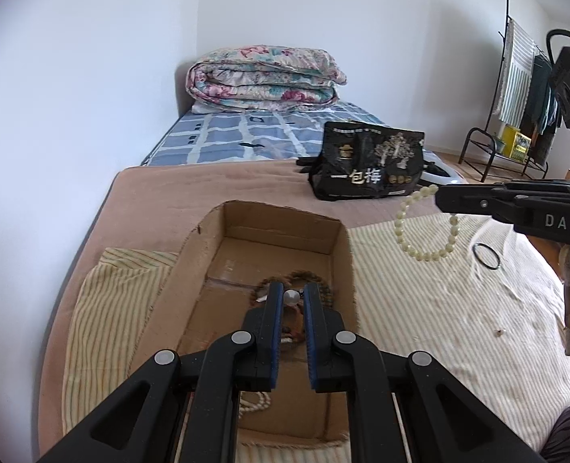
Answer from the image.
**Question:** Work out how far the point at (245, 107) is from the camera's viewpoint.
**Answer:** roughly 40.2 inches

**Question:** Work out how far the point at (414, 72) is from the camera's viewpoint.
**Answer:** roughly 55.5 inches

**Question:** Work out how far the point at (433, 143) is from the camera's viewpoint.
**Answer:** roughly 72.4 inches

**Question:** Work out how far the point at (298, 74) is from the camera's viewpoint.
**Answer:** roughly 38.3 inches

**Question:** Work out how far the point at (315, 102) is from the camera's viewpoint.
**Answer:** roughly 42.5 inches

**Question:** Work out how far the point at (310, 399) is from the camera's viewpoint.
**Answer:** roughly 7.6 inches

